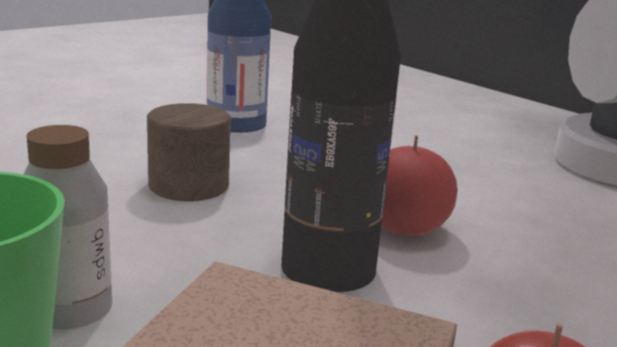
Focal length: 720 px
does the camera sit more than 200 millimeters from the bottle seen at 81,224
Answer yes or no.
Yes.
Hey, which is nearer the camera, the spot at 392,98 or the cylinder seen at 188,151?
The spot at 392,98.
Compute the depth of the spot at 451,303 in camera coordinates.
428 millimeters.
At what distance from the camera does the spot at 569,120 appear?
674 millimeters.
